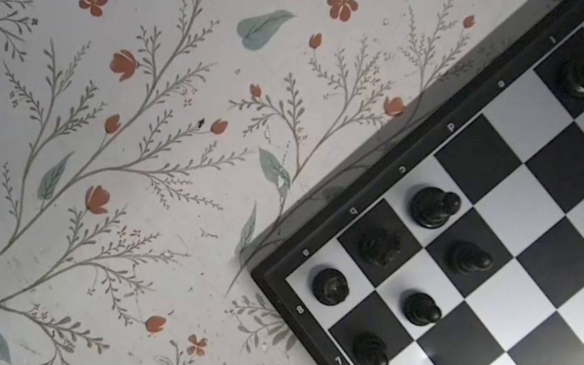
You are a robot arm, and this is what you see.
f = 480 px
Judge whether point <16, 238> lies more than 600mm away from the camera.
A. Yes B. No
B
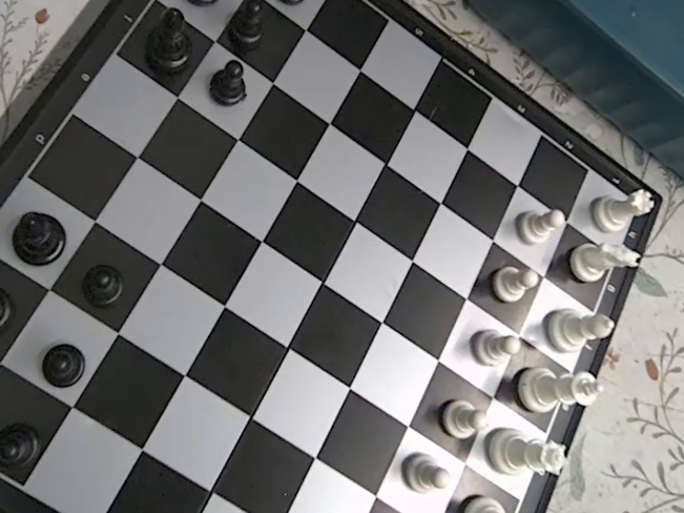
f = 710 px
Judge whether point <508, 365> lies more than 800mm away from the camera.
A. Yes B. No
B
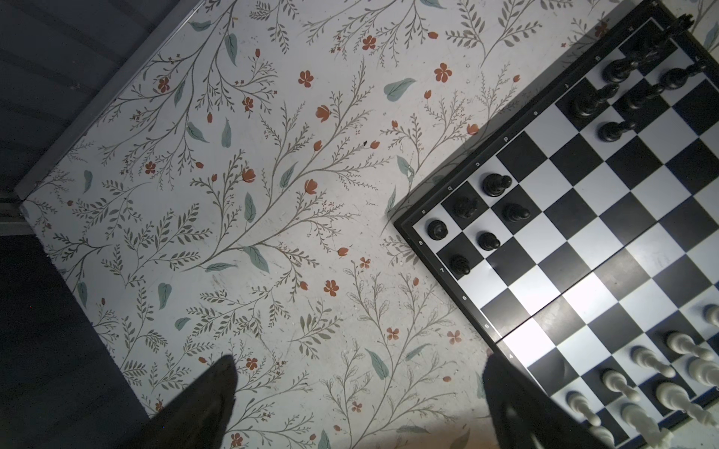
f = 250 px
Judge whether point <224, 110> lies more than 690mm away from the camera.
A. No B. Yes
A
